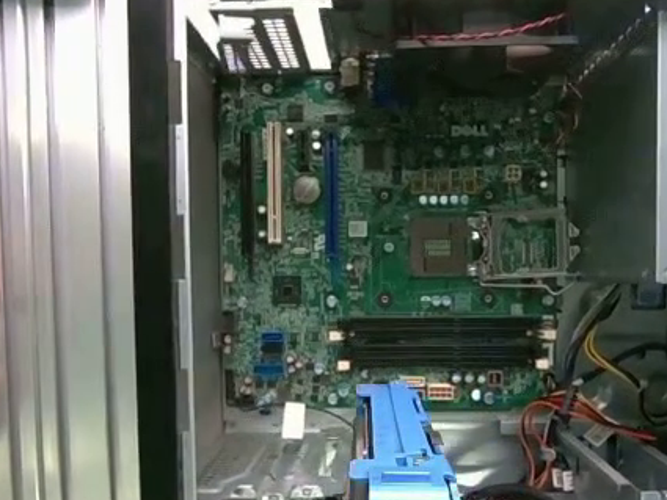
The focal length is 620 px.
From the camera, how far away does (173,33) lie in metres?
0.313

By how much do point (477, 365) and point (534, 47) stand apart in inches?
8.73

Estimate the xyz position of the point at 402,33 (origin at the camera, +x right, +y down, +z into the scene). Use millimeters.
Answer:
(36, -112, 333)

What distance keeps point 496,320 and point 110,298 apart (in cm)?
29.3

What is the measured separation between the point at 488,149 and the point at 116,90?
282 mm

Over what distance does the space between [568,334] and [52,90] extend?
43.0cm

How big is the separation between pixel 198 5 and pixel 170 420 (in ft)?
0.686

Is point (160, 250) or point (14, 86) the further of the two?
point (14, 86)

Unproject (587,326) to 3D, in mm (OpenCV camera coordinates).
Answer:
(177, 54, 423)

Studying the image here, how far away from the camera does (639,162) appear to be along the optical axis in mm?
323

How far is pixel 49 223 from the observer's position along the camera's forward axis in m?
0.487

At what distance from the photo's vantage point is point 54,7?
493mm

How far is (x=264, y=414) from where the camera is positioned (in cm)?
45.7

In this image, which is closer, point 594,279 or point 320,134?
point 594,279

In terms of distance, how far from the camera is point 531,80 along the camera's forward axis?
1.275 ft

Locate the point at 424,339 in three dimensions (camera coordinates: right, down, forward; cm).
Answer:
(6.6, 6.5, 44.3)

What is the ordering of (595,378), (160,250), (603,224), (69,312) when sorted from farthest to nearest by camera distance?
(69,312) → (595,378) → (603,224) → (160,250)

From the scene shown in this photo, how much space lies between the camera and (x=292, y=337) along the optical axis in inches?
17.79

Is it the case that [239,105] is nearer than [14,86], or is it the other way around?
[239,105]

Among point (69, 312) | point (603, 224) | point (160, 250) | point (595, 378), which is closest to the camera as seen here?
point (160, 250)

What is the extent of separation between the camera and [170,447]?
0.301 meters

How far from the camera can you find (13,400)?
486 millimetres

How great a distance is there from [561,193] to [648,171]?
131mm
